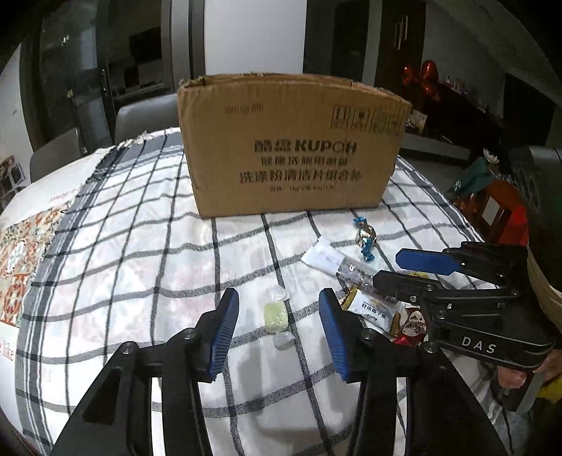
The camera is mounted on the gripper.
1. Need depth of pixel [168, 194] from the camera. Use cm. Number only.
28.2
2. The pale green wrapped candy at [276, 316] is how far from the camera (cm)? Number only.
16.1
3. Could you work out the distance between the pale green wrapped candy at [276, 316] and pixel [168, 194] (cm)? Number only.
23.6
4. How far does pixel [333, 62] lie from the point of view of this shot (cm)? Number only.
235.7
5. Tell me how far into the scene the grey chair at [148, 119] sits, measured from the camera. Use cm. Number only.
51.0
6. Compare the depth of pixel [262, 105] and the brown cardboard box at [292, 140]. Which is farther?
brown cardboard box at [292, 140]
